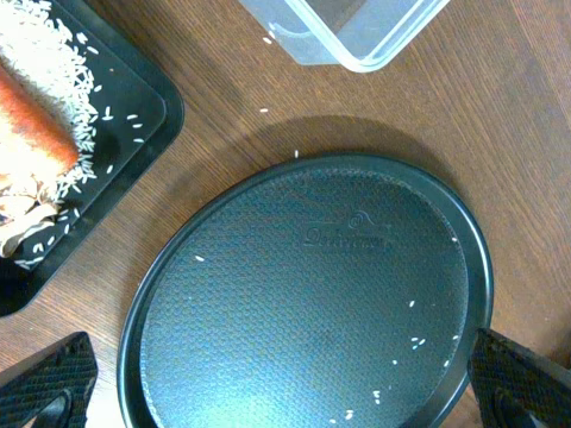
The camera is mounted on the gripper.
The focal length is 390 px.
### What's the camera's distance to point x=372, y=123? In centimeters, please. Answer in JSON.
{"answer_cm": 32.7}

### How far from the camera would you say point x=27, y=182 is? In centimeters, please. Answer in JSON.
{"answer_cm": 24.5}

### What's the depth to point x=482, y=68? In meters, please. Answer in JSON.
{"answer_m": 0.349}

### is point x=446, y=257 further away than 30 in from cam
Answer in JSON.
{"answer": false}

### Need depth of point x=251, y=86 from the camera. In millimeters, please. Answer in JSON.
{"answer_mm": 287}

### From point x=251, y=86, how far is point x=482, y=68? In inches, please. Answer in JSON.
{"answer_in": 8.5}

